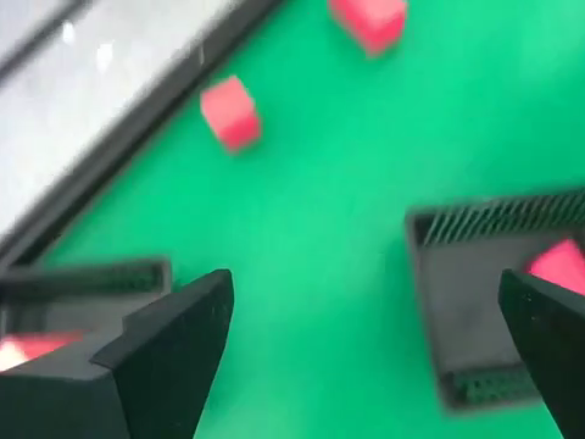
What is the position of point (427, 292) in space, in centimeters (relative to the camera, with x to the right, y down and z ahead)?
(9.2, 4.9, 26.1)

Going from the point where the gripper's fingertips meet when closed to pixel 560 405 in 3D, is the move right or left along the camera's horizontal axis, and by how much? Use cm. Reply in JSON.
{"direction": "right", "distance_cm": 3.6}

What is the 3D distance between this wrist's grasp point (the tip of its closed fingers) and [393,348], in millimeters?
171

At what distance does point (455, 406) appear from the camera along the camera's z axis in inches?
8.01

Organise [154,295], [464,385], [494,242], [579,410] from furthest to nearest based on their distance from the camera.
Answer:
[154,295] → [494,242] → [464,385] → [579,410]

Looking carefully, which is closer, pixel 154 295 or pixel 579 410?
pixel 579 410

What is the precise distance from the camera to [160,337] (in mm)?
73

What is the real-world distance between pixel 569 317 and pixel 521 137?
252 millimetres

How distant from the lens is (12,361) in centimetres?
21.8

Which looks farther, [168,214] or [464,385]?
[168,214]

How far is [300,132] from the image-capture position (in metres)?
0.303

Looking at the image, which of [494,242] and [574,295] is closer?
[574,295]

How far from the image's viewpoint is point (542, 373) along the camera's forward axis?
8.3 centimetres

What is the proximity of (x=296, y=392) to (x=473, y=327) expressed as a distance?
4.93 inches

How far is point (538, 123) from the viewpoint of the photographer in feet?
0.927

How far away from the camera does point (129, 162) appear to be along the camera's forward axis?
1.017 feet

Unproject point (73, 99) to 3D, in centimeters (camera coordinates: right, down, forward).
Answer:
(-18.0, -9.9, 34.3)

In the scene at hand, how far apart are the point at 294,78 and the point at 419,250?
0.166 m

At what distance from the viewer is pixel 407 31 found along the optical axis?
12.37 inches

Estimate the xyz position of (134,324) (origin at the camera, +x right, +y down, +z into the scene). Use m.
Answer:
(-0.029, 0.020, 0.076)

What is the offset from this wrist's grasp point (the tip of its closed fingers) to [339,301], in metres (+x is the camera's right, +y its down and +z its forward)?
(0.012, 0.036, 0.162)

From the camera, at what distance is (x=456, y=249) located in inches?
10.46

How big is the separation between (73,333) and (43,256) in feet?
0.199

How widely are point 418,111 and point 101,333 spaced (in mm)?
279

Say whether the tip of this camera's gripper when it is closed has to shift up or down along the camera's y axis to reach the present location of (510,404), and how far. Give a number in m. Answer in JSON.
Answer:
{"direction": "down", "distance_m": 0.080}

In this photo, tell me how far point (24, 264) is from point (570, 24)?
453 mm

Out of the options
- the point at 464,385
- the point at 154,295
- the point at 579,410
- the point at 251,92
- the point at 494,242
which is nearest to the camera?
the point at 579,410
